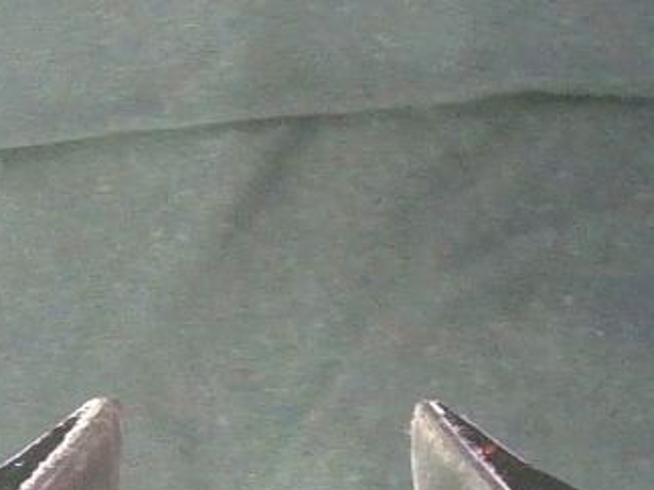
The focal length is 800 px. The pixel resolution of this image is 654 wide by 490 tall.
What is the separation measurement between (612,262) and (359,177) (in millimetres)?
67

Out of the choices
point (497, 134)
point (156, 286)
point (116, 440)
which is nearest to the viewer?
point (116, 440)

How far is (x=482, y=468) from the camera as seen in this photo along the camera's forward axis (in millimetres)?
106

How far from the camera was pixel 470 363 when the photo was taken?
0.210 metres

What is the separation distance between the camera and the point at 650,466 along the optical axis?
20.2 centimetres

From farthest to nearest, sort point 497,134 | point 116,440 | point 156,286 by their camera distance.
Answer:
1. point 156,286
2. point 497,134
3. point 116,440

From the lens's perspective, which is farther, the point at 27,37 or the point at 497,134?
the point at 27,37

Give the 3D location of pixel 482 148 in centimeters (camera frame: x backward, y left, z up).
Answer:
(-20.6, -3.9, 2.4)

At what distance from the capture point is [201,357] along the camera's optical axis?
228 mm

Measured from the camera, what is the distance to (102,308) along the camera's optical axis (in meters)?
0.234

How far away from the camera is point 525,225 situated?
205 millimetres

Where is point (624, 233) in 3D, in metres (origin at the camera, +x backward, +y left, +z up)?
(-0.200, -0.072, 0.002)

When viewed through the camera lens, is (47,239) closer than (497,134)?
No

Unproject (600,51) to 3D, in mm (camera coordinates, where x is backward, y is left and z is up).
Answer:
(-198, -65, 46)

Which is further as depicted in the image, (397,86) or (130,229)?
(130,229)

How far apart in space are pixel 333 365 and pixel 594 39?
0.105m

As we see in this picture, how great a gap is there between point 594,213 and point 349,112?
0.219ft

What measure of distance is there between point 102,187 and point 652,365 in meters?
0.157

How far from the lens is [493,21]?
203mm

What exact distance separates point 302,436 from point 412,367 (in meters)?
0.038

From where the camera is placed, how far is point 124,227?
0.230 metres

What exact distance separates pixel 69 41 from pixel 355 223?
98 mm

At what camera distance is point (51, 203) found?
0.235 meters
